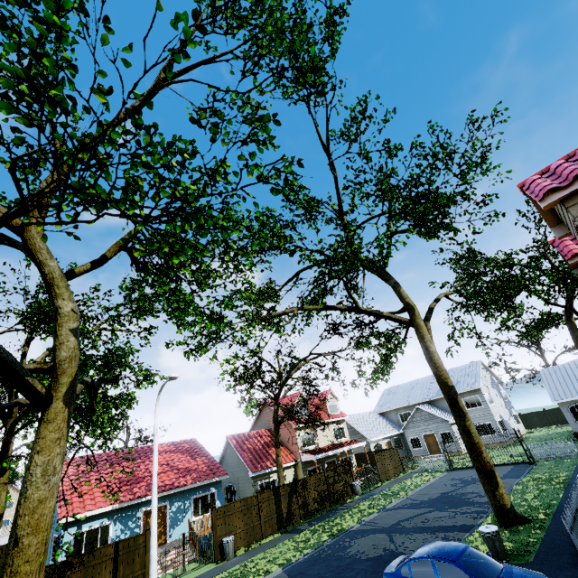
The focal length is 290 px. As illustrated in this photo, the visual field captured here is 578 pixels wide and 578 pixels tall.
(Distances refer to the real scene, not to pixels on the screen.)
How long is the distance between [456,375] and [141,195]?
1774 inches

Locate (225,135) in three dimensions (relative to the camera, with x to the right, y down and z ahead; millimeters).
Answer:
(-991, -2398, 4500)

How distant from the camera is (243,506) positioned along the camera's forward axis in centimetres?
1844

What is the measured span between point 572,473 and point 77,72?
28058mm

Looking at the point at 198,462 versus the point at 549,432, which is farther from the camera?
the point at 549,432

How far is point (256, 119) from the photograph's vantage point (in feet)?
14.2

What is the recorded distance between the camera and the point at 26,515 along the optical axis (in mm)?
3979

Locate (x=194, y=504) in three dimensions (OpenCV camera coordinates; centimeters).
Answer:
(-679, 1549, 2078)

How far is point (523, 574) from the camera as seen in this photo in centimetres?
744

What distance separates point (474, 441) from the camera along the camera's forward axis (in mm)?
13922

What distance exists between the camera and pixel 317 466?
26031 millimetres

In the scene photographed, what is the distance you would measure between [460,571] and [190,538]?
16.3 m

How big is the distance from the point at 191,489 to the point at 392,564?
54.6 feet

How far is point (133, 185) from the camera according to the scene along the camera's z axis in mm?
3934

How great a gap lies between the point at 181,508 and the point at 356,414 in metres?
26.4

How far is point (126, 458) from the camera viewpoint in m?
11.6

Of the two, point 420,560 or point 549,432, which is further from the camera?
point 549,432

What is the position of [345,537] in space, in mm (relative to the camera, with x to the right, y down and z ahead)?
(3123, 13768, 15992)

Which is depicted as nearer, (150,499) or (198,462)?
(150,499)

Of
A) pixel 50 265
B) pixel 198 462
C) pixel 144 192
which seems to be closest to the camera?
pixel 144 192

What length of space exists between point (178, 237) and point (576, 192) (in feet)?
25.3

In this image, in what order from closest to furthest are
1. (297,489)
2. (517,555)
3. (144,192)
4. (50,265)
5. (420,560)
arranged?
1. (144,192)
2. (50,265)
3. (420,560)
4. (517,555)
5. (297,489)

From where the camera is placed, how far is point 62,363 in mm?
5266
